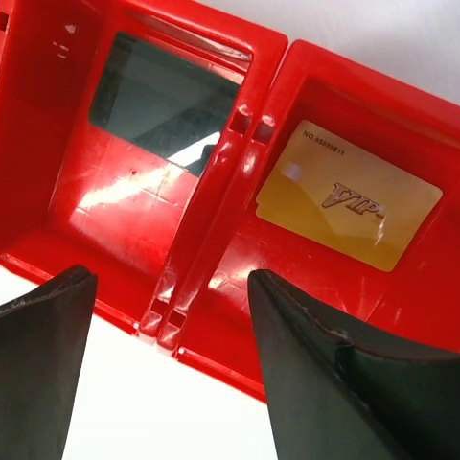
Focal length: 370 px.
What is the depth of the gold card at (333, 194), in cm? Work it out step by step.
Physical size: about 8.6 cm
Endpoints: (276, 165), (413, 236)
Size in the image = sqrt((413 - 276)^2 + (236 - 165)^2) = 154 px
Distance = focal length * physical size / size in the image = 370 * 8.6 / 154 = 20.7 cm
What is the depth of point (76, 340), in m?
0.12
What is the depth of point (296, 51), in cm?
13.5
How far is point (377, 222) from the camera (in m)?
0.21
